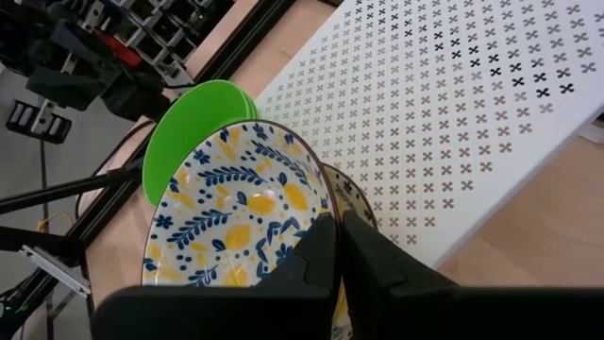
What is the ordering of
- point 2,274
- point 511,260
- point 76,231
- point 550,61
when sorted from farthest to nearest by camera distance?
1. point 2,274
2. point 76,231
3. point 511,260
4. point 550,61

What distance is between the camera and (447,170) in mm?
197

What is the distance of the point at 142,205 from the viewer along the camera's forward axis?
0.634m

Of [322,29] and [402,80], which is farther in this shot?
[322,29]

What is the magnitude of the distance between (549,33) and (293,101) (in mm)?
194

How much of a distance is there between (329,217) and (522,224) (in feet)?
0.914

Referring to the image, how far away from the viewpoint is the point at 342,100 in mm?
261

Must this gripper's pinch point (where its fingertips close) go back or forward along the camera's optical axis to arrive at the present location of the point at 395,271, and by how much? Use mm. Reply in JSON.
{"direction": "back", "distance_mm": 46}

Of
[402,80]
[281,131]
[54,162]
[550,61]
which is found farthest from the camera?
[54,162]

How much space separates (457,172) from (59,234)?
85.4 cm

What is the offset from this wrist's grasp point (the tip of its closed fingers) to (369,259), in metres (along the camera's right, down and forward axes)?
(0.004, 0.001, -0.040)

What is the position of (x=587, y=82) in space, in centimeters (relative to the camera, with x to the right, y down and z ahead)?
(16.3, -5.1, 17.5)

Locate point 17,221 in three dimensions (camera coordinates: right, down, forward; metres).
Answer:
(-2.631, 0.456, 2.781)

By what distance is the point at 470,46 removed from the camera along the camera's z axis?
219 mm

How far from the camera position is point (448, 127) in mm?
207

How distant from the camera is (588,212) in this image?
26.7 cm

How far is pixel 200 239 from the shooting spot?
16.2 centimetres

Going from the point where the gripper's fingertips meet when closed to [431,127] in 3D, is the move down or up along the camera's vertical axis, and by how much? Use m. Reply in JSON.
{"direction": "up", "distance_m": 0.049}

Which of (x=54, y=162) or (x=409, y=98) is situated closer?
(x=409, y=98)

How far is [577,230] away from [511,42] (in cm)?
18.2

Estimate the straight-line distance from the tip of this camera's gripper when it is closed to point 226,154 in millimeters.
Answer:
74

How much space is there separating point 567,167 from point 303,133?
25.3 cm

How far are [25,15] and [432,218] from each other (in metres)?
0.454

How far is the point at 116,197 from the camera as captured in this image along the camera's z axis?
2.181 feet

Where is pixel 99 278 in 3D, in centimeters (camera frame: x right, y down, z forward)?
(-41.9, 21.8, 62.1)

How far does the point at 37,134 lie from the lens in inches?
13.62

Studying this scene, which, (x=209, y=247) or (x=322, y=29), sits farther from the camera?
(x=322, y=29)
